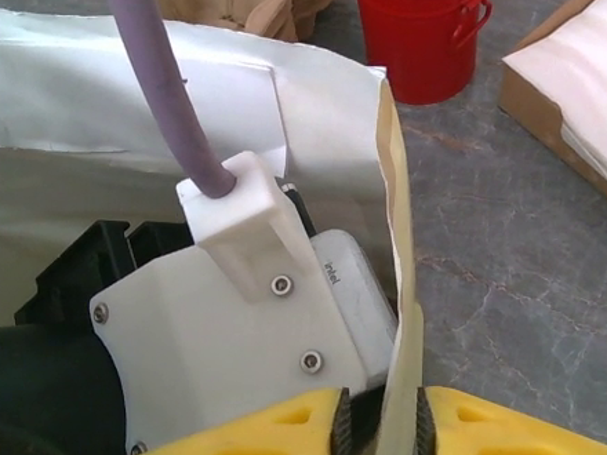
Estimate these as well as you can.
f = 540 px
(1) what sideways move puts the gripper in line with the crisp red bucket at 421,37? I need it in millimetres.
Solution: right: 27 millimetres
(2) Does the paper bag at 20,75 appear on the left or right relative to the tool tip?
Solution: left
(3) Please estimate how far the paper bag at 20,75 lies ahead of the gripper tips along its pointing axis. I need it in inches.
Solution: 3.7 inches
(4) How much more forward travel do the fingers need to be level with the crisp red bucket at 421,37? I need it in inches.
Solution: 12.6 inches
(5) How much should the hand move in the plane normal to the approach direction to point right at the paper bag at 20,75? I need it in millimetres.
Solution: left: 109 millimetres, up: 38 millimetres
